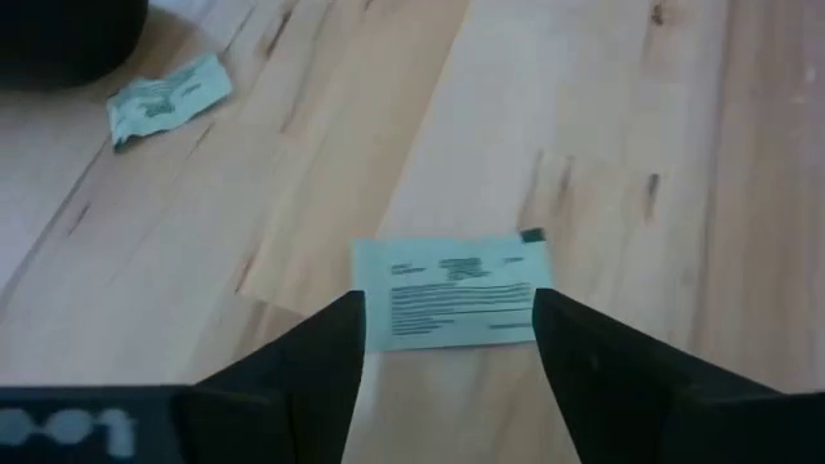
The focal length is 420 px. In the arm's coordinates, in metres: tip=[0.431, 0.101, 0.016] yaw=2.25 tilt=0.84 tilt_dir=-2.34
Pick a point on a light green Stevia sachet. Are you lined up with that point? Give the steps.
Light green Stevia sachet: at (451, 293)
Where the gripper would land, going straight down: (457, 324)
Offset right in the image ≈ -0.002 m
Offset up in the image ≈ 0.009 m
Image right, in the arm's axes = (cos(yaw), sin(yaw)) = (cos(2.25), sin(2.25)) = (-0.628, 0.778)
Image up, in the arm's axes = (-sin(yaw), cos(yaw)) = (-0.778, -0.628)
Move = offset right × image right + offset up × image up = -0.002 × (-0.628, 0.778) + 0.009 × (-0.778, -0.628) = (-0.006, -0.007) m
New position = tip + move = (0.431, 0.101) + (-0.006, -0.007) = (0.425, 0.094) m
Length of the move = √((-0.006)² + (-0.007)²) = 0.009 m
Lined up (within 0.02 m)? 0.009 < 0.02, so yes
